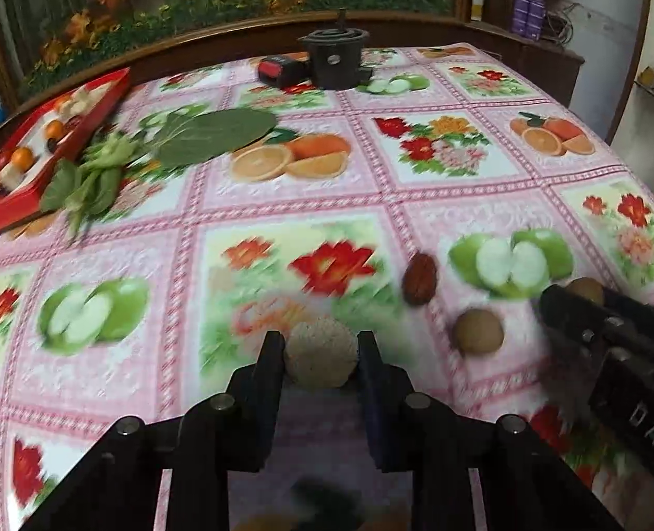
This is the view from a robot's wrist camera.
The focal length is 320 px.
**Tell me the distance between the camera and the pale rough ball at pixel (321, 360). (in mm) Just the number.**
111

**Tell which is farther away: the surface at (441, 67) or the dark red date at pixel (420, 278).**
surface at (441, 67)

**nearer the camera? the surface at (366, 303) or the fruit-print tablecloth at pixel (454, 197)**
surface at (366, 303)

**Find the distance between the surface at (300, 142) and the camera. (in mm) Just the number.**
231

**Estimate the distance that separates the fruit-print tablecloth at pixel (454, 197) and the pale rough ball at pixel (321, 360). (in mm) Just the number.**
136

**How far away does the surface at (433, 409) sit from the point where this was shot, in mm? Just the number.**
75

**Find the distance between the surface at (489, 158) and the camera. (in mm) Just the number.**
213

**Depth estimate for the surface at (358, 300), please. (in mm) Just the number.**
145

